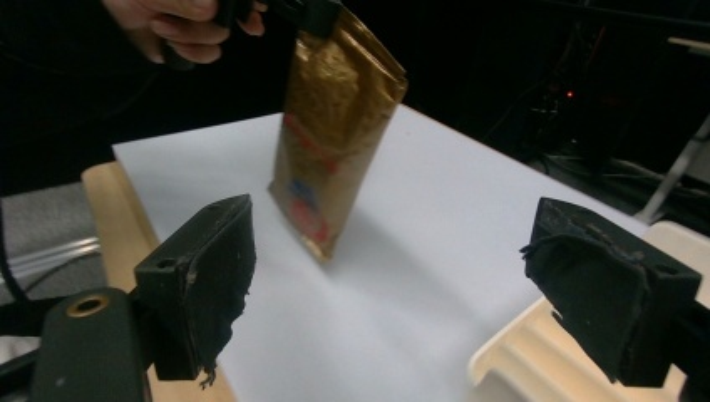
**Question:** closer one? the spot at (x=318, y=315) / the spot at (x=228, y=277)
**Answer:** the spot at (x=228, y=277)

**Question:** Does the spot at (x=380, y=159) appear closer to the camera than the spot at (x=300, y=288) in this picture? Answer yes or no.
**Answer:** no

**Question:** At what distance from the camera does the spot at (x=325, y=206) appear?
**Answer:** Somewhere near 0.286 meters.

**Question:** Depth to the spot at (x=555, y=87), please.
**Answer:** It's 1.812 meters away.

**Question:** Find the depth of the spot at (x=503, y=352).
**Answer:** 0.235 meters from the camera.

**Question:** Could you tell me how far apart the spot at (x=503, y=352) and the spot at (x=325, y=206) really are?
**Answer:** Around 0.160 meters, point to point.

